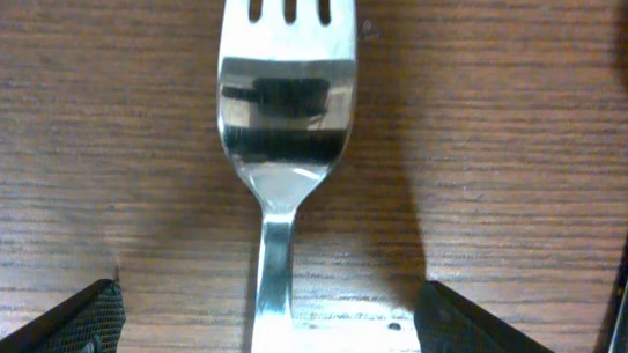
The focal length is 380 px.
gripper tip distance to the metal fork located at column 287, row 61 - 0.06 metres
